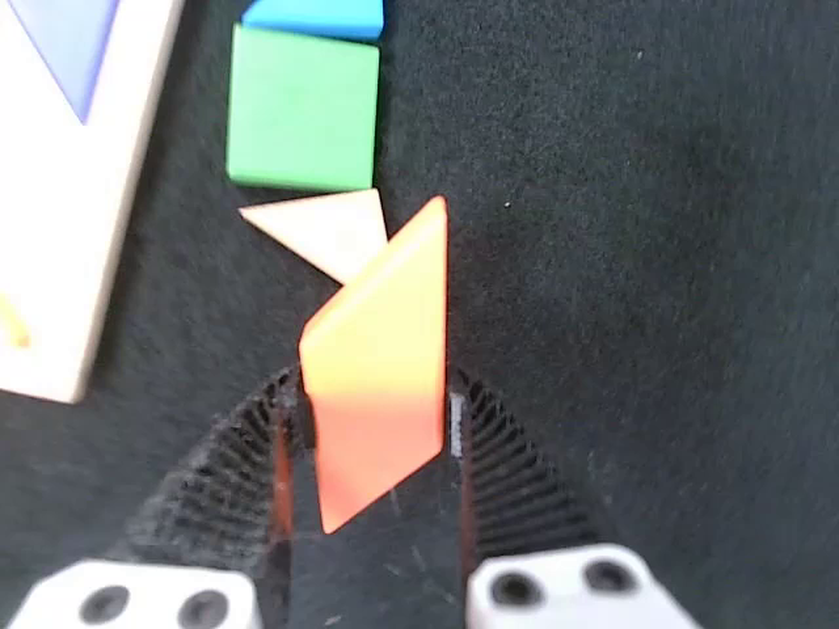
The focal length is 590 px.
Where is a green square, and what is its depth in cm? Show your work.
Location: (304, 109)
Endpoints: (298, 186), (306, 37)
Span in pixels = √((306 - 298)² + (186 - 37)²) = 149 px
Physical span ≈ 3.7 cm
Distance from the camera = focal length × physical span / span in pixels = 590 × 3.7 / 149 = 14.7 cm
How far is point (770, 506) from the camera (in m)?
0.188
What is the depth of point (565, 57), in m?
0.170
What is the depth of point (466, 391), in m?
0.123
